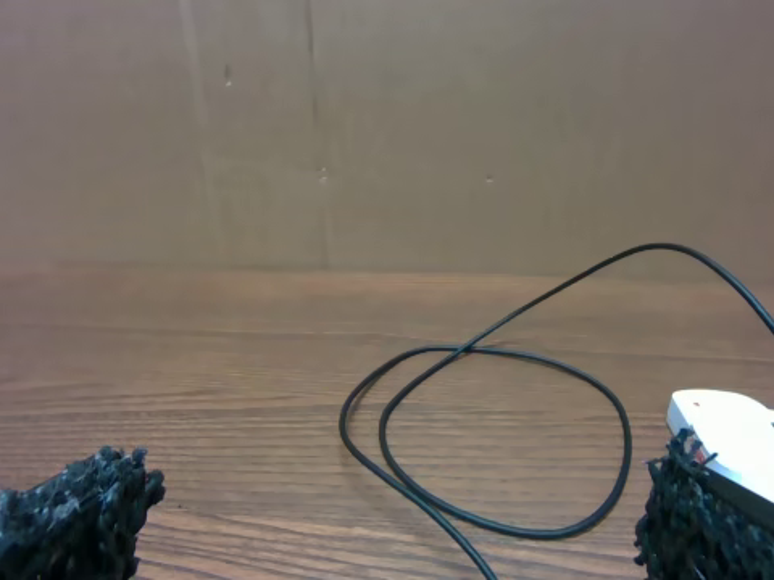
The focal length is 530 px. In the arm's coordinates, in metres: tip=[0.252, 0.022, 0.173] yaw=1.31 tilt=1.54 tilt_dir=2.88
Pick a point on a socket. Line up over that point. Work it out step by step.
Socket: pixel (753, 447)
Spot straight below the gripper: below the picture
Gap right in the picture: about 0.189 m
Gap up in the picture: about 0.149 m
Picture right, in the arm's axes = (cos(yaw), sin(yaw)) = (cos(1.31), sin(1.31)) = (0.258, 0.966)
Picture up, in the arm's axes = (-sin(yaw), cos(yaw)) = (-0.966, 0.258)
Move = gap right * picture right + gap up * picture up = 0.189 * (0.258, 0.966) + 0.149 * (-0.966, 0.258) = (-0.095, 0.221) m
New position = tip + move = (0.252, 0.022) + (-0.095, 0.221) = (0.157, 0.243) m
Distance to move = sqrt((-0.095)^2 + 0.221^2) = 0.241 m
Lined up before moving (within 0.02 m)? 0.241 >= 0.02, so no
